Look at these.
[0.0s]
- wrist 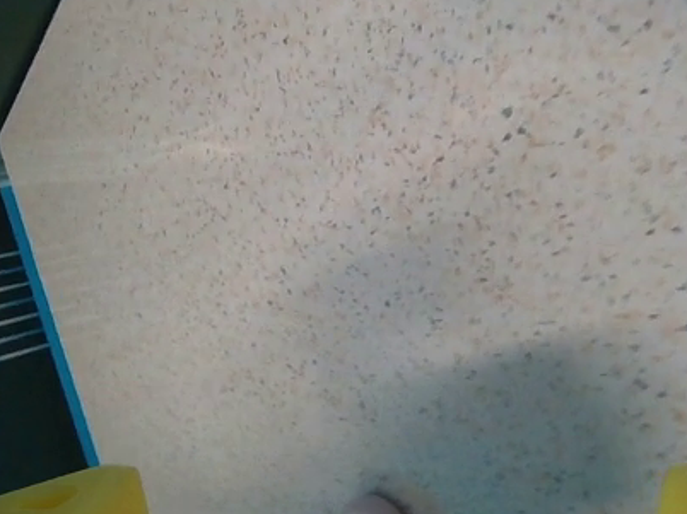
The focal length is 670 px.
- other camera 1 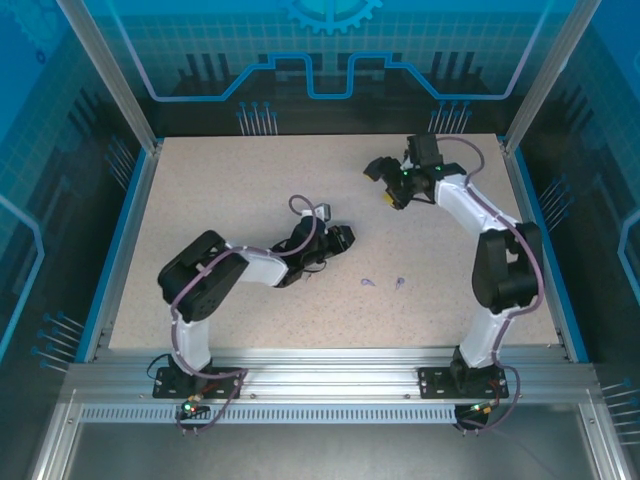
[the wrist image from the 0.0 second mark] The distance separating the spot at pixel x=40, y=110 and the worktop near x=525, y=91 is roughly 50.7 centimetres.
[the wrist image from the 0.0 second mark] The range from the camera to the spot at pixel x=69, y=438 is 75.9 centimetres.
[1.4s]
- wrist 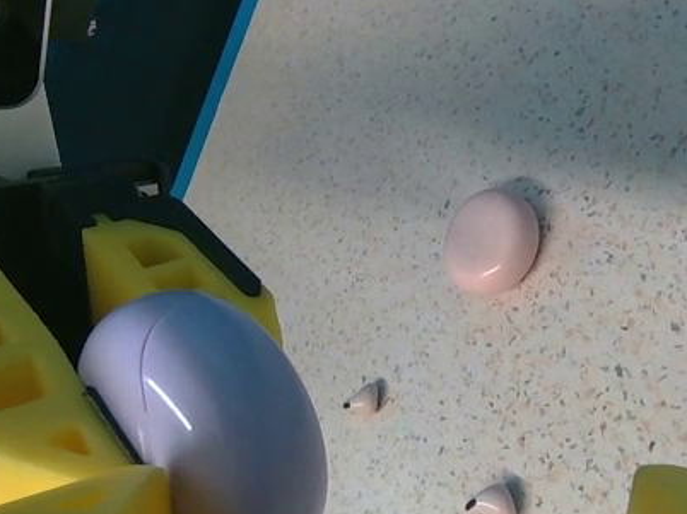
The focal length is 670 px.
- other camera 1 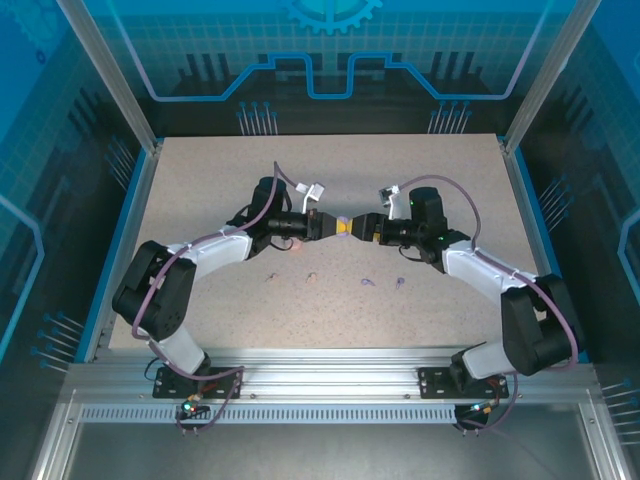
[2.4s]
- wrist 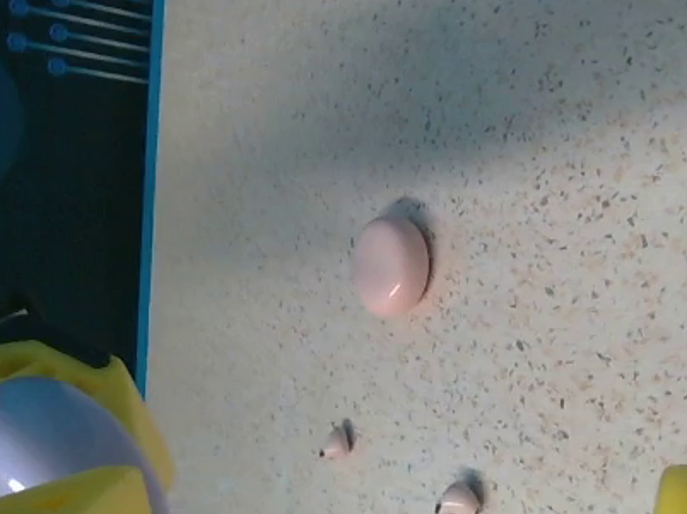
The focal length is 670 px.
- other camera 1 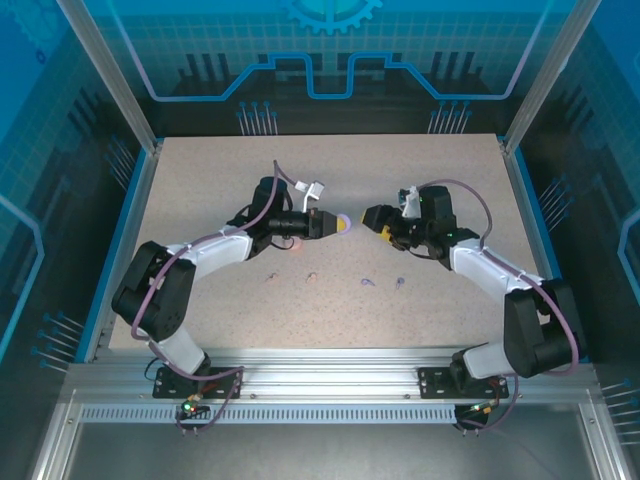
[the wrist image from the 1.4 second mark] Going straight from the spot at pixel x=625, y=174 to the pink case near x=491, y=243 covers 6.2 centimetres.
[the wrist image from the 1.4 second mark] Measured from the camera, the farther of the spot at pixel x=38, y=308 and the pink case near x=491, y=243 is the pink case near x=491, y=243.
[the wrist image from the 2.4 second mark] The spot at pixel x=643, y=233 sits 21.9 centimetres from the camera.
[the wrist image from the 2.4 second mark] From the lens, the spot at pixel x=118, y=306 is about 77.5 centimetres away.
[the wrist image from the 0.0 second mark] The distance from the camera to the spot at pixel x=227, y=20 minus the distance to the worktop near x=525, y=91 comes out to 12.9 centimetres.
